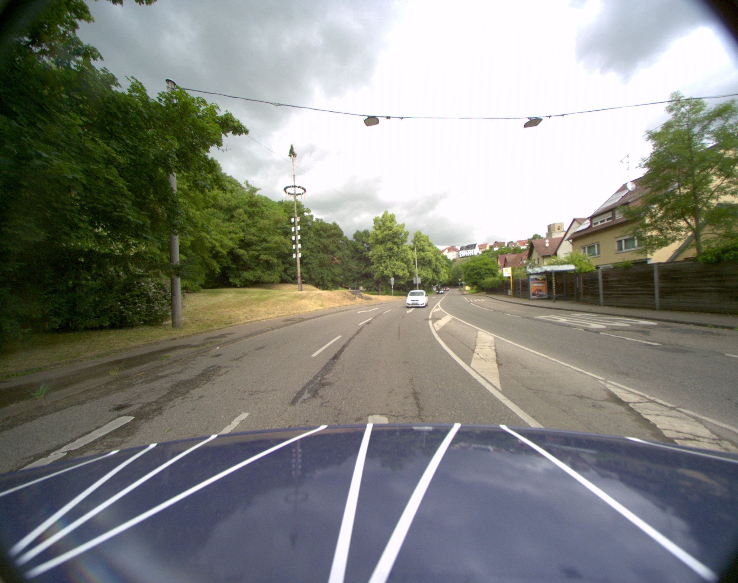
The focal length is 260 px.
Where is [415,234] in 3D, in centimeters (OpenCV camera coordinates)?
(1080, -1437, 6181)

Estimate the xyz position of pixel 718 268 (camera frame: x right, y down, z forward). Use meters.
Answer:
(12.33, -0.91, 9.18)

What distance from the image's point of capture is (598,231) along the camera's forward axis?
26517 mm

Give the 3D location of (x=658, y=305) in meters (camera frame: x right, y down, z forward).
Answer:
(12.56, 0.47, 11.31)

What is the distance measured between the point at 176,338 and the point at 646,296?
776 inches

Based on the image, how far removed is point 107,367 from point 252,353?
3.12 m

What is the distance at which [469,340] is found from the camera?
8269mm

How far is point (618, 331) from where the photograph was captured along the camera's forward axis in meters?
8.73

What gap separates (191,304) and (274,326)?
948 centimetres

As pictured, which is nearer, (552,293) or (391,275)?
(552,293)

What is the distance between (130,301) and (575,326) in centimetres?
1752

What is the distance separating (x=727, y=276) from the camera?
29.4 ft

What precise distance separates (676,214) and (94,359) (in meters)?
21.2

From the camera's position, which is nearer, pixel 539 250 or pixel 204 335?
pixel 204 335

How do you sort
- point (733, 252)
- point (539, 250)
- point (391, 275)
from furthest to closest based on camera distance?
point (539, 250)
point (391, 275)
point (733, 252)

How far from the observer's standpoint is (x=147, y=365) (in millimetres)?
6221

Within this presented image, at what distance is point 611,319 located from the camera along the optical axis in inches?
432

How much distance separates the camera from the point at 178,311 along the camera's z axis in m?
10.1

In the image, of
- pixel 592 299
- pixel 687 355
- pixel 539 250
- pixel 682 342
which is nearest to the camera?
pixel 687 355

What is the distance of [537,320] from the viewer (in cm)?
1254

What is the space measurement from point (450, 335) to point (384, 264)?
117 feet

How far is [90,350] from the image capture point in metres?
7.44

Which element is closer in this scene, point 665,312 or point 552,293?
point 665,312
